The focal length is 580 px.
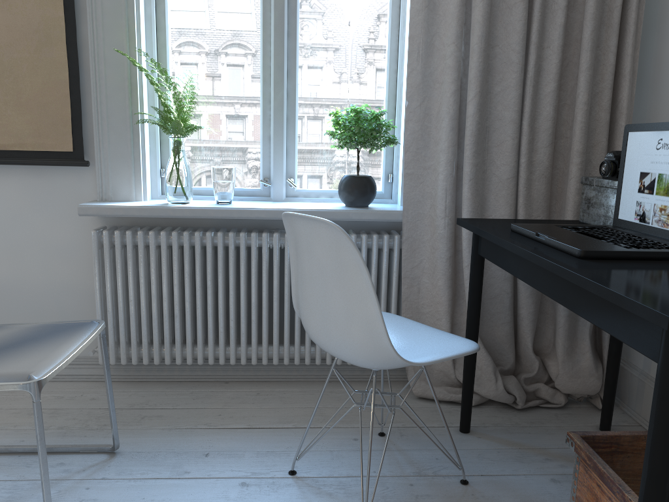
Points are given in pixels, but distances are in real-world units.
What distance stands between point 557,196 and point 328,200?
36.0 inches

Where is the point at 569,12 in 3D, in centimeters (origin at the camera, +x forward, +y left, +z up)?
(212, -86, 91)

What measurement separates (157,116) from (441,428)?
1.65 meters

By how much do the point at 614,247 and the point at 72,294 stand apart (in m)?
2.04

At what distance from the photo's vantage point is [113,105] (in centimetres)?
224

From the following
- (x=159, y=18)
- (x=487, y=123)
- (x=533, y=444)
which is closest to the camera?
(x=533, y=444)

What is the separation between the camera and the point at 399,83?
2.38 m

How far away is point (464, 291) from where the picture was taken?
226cm

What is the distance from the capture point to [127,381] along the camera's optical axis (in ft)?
7.96

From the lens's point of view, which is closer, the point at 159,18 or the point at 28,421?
the point at 28,421

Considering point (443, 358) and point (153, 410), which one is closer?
point (443, 358)

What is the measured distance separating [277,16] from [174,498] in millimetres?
1785

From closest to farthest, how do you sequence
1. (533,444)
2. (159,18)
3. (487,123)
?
1. (533,444)
2. (487,123)
3. (159,18)

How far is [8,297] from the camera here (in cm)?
238

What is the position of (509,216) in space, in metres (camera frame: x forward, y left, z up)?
(2.15, -0.65, 0.17)

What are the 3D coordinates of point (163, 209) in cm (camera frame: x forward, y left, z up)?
(217, 64, 19)

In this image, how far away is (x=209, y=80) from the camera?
2.38 metres

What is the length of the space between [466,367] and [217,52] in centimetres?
157

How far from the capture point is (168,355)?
232 centimetres

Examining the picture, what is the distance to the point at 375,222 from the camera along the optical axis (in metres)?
2.42

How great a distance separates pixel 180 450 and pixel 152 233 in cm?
82

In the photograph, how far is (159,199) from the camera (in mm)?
2412

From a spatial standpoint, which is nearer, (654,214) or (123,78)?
(654,214)
